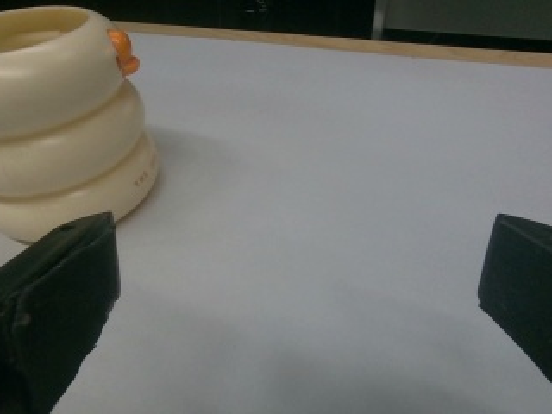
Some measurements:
Input: camera to point (207,269) longer than camera to point (56,56)? Return a boolean.
Output: True
Input: camera to point (440,76) longer than camera to point (156,292)? Return a boolean.
Output: True
Input: camera to point (54,347) longer than camera to point (520,164)? Return a boolean.
Output: False
Input: Does point (92,73) sit beyond the 35 cm mark from the camera? Return a boolean.
Output: False
Input: I want to know how far point (54,347) is from point (440,76). I need it in centimeters.
Output: 36.1
Input: What is the direct line distance between point (56,56) and point (207,269)? I need it in centimeters.
Output: 11.4
